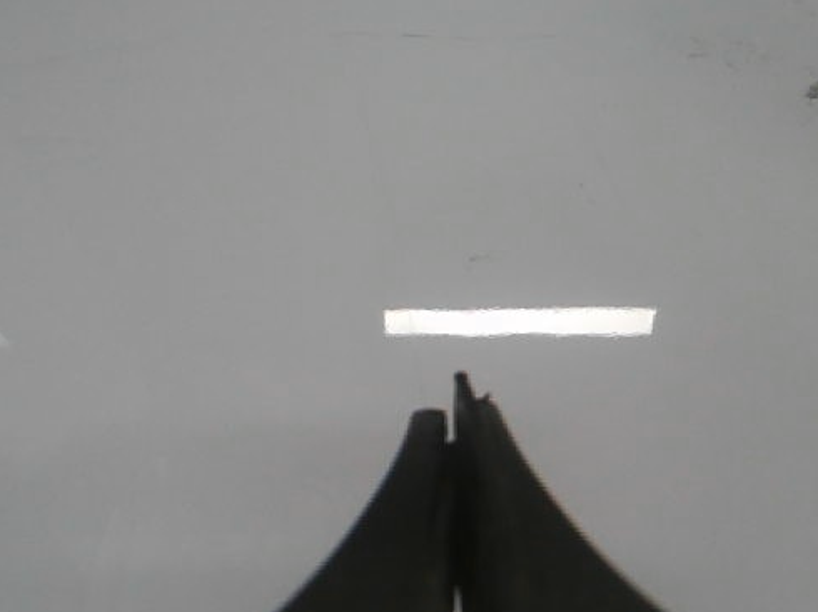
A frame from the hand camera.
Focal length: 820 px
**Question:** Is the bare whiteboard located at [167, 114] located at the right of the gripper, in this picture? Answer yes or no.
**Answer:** no

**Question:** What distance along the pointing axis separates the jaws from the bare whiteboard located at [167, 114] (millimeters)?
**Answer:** roughly 246 mm

